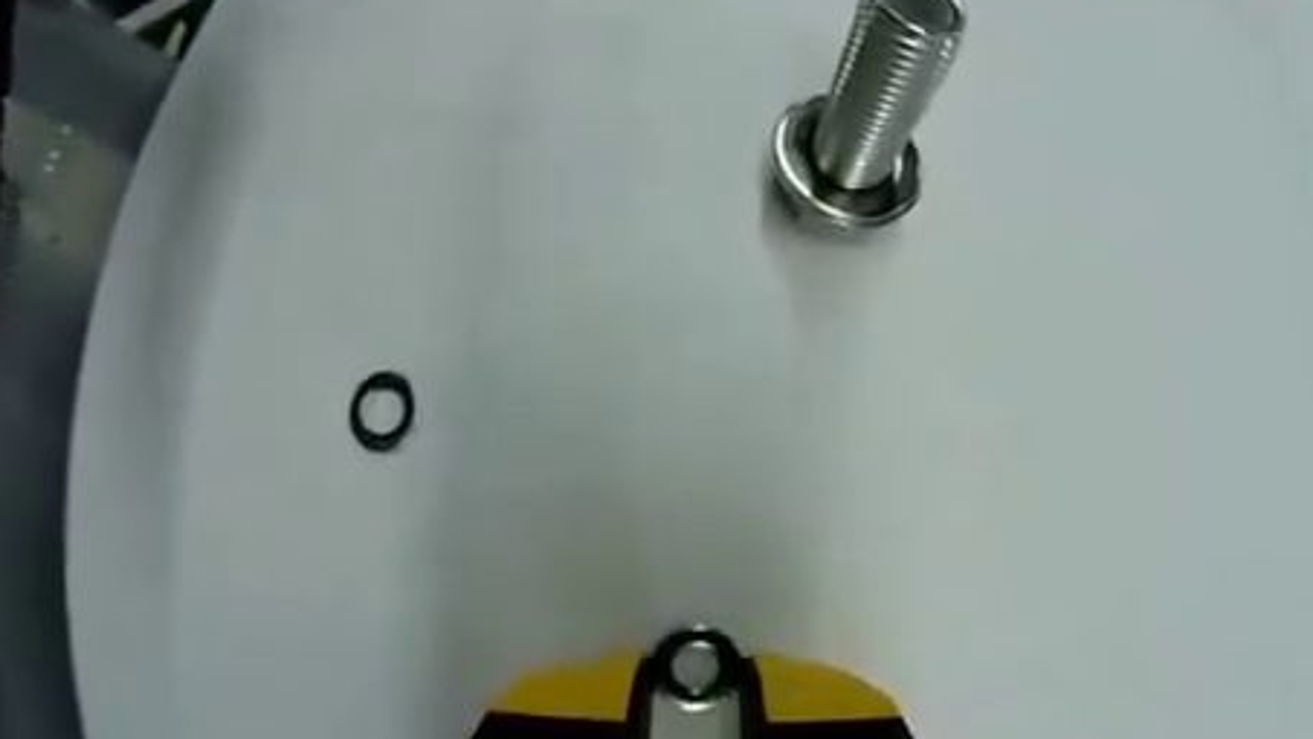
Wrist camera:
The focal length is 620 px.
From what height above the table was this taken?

133 mm.

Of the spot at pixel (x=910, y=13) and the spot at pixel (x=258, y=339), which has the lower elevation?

The spot at pixel (x=258, y=339).

